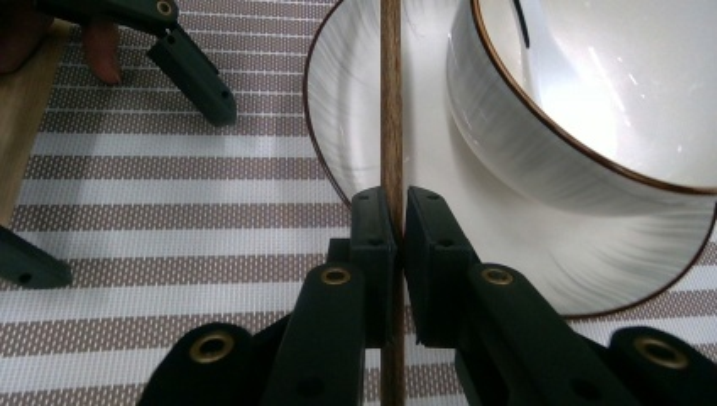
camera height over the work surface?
The camera is 15.1 cm above the work surface.

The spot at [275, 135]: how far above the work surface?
Relative to the work surface, the height of the spot at [275, 135] is 0.0 cm.

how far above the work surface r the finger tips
The tool tip's height over the work surface is 4.6 cm.

